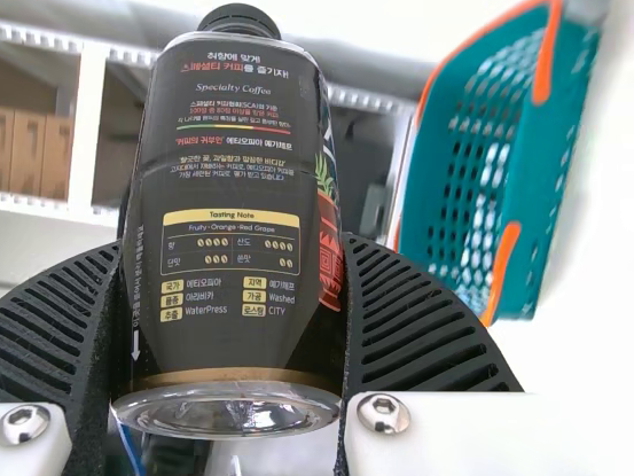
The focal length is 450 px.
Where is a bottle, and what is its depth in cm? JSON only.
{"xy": [233, 350], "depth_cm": 8.8}
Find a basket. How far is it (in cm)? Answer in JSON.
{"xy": [500, 109], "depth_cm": 65.1}
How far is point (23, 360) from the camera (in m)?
0.078
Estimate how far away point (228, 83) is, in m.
0.110
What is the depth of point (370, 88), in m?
1.335
